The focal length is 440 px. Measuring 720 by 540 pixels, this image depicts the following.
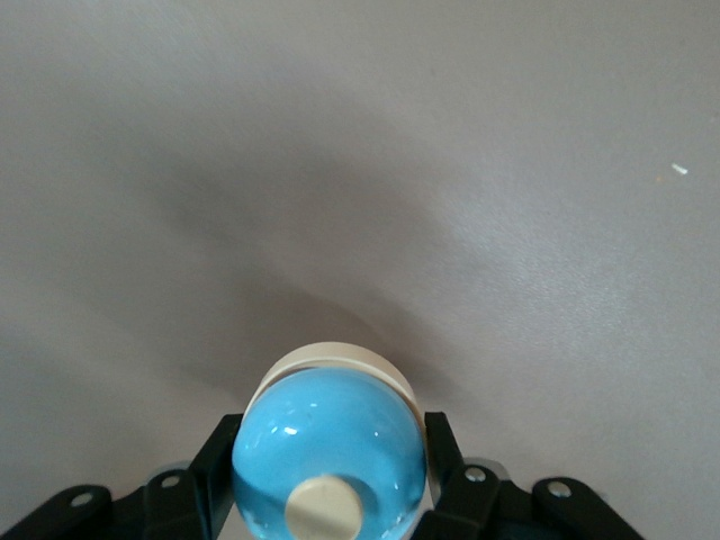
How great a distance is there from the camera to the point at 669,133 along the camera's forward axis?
16.4cm

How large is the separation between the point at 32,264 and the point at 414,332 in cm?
17.0

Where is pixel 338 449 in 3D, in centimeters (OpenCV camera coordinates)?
(-0.7, 4.8, 11.6)

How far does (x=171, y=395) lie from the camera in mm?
195

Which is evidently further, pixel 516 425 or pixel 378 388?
pixel 516 425

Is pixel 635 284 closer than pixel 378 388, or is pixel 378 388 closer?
pixel 378 388

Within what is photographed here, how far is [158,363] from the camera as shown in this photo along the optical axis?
0.633 feet

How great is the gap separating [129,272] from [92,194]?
37mm

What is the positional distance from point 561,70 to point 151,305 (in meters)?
0.19

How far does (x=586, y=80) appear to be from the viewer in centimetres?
16.4

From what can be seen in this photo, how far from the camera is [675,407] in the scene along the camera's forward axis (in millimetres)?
180

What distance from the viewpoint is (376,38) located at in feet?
0.55

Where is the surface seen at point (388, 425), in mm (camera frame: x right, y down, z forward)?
(7, 44, 123)

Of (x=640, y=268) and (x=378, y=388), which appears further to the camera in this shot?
(x=640, y=268)

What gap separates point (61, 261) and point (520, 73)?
207mm

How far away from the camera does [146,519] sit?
0.10m

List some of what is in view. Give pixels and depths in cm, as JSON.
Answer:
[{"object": "blue bell", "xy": [329, 452], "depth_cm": 11.6}]

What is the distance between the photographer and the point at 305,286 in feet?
0.60
